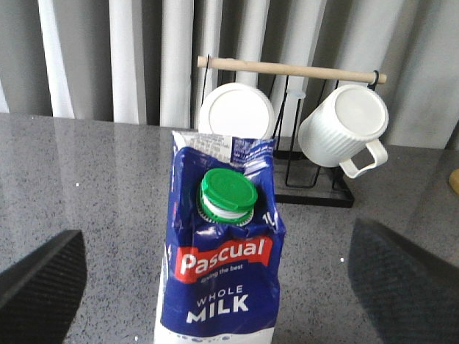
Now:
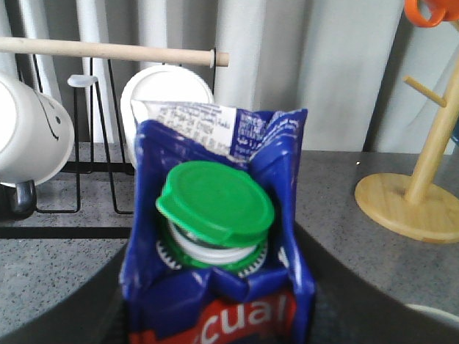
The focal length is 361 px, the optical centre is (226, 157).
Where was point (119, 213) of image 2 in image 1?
[287, 186]
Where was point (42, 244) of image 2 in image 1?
hidden
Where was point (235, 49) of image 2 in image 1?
[362, 65]
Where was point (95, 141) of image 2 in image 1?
hidden
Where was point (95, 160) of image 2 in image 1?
hidden
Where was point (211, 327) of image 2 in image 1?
moved
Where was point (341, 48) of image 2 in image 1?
[441, 66]
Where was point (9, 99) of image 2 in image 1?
[265, 106]
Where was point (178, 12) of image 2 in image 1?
[319, 35]
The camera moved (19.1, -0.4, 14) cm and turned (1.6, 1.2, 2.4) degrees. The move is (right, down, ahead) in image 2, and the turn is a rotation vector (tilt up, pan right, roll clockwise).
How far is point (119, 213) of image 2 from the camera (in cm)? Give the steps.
Match in image 1: (287, 186)
Lens distortion: small
Without the rotation = (287, 186) rotated by (-1.6, -1.2, -2.4) degrees = (281, 194)
Shift in x = 281 − 119 = 162 px
Pixels from centre = 281 − 226 = 55 px
Depth = (focal length × move right − pixels from centre × move ahead) ÷ shift = (361 × 19.1 − 55 × 14) ÷ 162 = (6895.1 − 770) ÷ 162 = 6125.1 ÷ 162 = 37.8 cm
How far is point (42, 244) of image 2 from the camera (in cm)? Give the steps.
Match in image 1: hidden, so can't triangulate
Estimated depth ≈ 34.4 cm
